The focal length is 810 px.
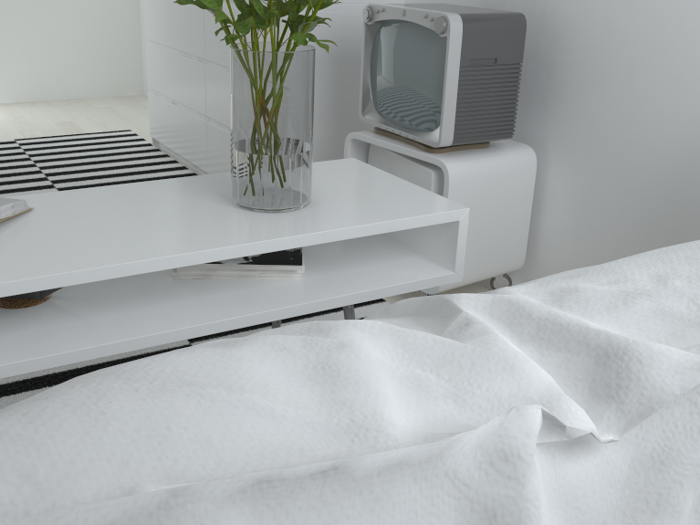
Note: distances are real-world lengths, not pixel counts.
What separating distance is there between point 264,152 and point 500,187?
977mm

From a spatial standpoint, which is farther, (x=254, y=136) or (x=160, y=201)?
(x=160, y=201)

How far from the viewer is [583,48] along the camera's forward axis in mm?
2201

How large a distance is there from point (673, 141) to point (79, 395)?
202 centimetres

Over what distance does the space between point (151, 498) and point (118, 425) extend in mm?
30

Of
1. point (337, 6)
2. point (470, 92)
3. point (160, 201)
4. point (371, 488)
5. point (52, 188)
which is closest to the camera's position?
point (371, 488)

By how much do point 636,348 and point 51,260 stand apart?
1137mm

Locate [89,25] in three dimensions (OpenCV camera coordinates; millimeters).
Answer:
(-1709, -1560, 5217)

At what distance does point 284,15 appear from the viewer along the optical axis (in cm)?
152

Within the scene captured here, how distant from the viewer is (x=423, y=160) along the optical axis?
2.23 metres

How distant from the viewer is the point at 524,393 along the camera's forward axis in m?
0.31

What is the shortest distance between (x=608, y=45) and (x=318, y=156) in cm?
109

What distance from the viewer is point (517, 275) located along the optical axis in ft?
8.44

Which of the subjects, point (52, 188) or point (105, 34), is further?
point (105, 34)

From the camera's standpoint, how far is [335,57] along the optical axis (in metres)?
2.77

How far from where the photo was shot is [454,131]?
217cm

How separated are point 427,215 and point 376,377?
1.32 meters

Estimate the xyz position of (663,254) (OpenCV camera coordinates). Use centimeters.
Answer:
(16, 0, 42)

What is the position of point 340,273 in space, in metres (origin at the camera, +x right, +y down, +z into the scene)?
(-0.02, 0.02, 1.66)

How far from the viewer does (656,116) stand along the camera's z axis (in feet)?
6.70

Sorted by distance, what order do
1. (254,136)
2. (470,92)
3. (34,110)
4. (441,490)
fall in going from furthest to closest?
(34,110) → (470,92) → (254,136) → (441,490)

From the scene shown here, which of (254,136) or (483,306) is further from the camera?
(254,136)

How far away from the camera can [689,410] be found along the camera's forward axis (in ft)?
1.08
